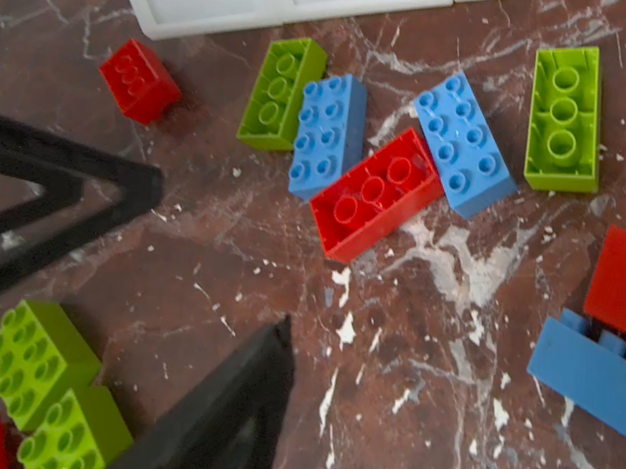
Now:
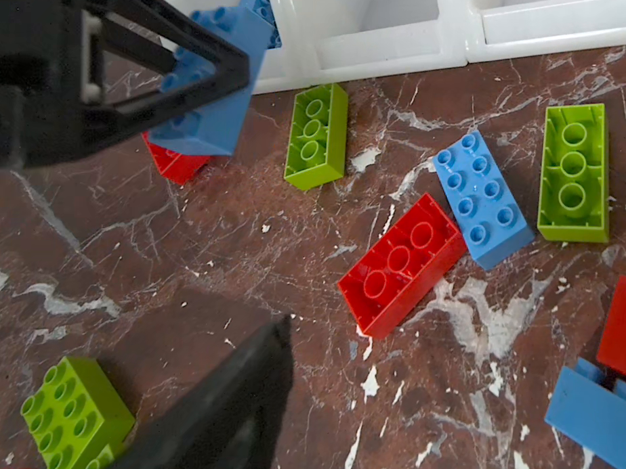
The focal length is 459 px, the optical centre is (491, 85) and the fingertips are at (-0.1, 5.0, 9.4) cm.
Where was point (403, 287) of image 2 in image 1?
[375, 216]
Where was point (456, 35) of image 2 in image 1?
out of view
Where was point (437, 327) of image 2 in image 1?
[417, 275]
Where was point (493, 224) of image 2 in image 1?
[474, 172]
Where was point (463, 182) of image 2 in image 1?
[445, 127]
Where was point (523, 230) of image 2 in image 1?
[506, 180]
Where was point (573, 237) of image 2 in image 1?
[561, 186]
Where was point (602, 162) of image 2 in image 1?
[594, 109]
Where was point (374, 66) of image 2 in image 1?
[352, 3]
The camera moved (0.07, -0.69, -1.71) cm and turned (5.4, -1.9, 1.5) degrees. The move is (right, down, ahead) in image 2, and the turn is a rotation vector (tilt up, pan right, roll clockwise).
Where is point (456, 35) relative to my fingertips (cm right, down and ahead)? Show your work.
Match in image 1: out of view, so can't triangulate
Depth by eye: about 27.9 cm
Right of the camera: about -2.1 cm
Down from the camera: about -2.8 cm
From the fingertips = (right, down, depth) - fingertips = (-2.1, -2.8, 27.9) - (-0.1, 5.0, 9.4) = (-2.0, -7.8, 18.5) cm
Would closing now pinch that exact spot? no
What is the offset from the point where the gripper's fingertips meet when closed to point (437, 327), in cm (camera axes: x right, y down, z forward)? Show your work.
Match in image 1: (417, 275)
Lens distortion: small
With the camera's turn undone = (417, 275) rotated by (-5.4, 1.9, -1.5) degrees = (435, 329)
Parallax in x = 435 - 437 = -2 px, too small to triangulate
Depth by eye: about 23.5 cm
Right of the camera: about -2.7 cm
Down from the camera: about 11.6 cm
From the fingertips = (right, down, depth) - fingertips = (-2.7, 11.6, 23.5) - (-0.1, 5.0, 9.4) = (-2.6, 6.6, 14.1) cm
Would closing now pinch that exact spot? no
